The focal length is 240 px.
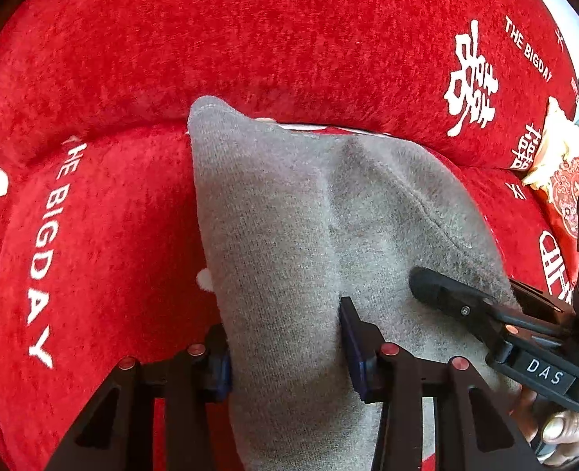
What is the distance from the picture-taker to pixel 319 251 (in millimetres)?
115

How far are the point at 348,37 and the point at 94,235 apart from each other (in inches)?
11.56

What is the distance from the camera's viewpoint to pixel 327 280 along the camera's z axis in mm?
108

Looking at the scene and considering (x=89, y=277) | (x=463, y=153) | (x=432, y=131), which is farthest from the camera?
(x=463, y=153)

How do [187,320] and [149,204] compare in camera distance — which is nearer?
[187,320]

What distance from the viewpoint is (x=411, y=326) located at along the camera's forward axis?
0.109m

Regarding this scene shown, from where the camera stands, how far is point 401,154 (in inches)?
6.70

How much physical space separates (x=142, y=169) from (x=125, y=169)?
0.022 meters

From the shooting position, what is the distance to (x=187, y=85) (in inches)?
7.10

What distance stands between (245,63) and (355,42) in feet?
0.355

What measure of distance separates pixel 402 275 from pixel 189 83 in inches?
9.17

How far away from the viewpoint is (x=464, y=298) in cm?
9.4

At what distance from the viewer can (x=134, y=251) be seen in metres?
0.161

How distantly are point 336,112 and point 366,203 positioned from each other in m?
0.169

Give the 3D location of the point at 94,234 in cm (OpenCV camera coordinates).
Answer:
(-16.9, -0.2, 15.9)

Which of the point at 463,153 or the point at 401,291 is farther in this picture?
the point at 463,153

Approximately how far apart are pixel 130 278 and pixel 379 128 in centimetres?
33.5

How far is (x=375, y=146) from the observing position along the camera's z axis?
0.177 metres

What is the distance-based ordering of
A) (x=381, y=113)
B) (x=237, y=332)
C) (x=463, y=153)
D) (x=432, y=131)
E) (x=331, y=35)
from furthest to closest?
(x=463, y=153)
(x=432, y=131)
(x=381, y=113)
(x=331, y=35)
(x=237, y=332)

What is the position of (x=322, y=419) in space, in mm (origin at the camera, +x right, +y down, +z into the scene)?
(13, 72, 74)

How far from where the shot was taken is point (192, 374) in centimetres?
6.4

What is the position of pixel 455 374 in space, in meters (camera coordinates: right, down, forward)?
(0.054, 0.045, 0.055)

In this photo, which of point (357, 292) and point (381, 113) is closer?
point (357, 292)
